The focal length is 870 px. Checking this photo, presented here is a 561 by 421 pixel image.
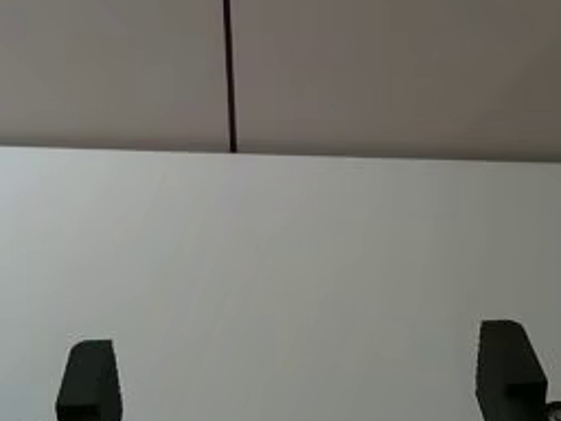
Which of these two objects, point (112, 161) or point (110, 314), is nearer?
point (110, 314)

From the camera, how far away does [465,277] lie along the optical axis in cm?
47.5

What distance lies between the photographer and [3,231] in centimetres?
51.1

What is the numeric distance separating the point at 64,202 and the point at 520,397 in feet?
1.368

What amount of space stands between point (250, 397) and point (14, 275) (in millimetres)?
160

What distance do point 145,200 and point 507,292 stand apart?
0.221 metres

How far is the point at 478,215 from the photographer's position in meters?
0.519

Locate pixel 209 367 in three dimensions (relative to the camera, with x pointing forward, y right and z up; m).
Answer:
(0.425, -0.034, -0.075)

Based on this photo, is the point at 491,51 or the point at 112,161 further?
the point at 112,161

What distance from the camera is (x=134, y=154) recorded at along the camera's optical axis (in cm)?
57.4

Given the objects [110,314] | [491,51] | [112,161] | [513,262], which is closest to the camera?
[110,314]

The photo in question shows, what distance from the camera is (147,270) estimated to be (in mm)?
483

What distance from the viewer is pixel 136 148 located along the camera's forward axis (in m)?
0.590

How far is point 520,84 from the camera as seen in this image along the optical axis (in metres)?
0.540

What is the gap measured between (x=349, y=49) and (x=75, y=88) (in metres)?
0.183

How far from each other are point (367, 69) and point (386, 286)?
0.148 meters

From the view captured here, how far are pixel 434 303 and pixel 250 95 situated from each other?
0.619 feet

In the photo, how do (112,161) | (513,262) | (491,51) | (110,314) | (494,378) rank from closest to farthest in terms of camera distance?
(494,378), (110,314), (513,262), (491,51), (112,161)

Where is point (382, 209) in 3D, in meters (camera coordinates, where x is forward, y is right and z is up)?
(0.526, 0.062, 0.001)

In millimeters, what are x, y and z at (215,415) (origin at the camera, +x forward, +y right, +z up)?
(401, -29, -92)

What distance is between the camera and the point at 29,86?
1.866 ft

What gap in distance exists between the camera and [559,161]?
1.875 feet

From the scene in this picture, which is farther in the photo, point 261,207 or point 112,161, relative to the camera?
point 112,161
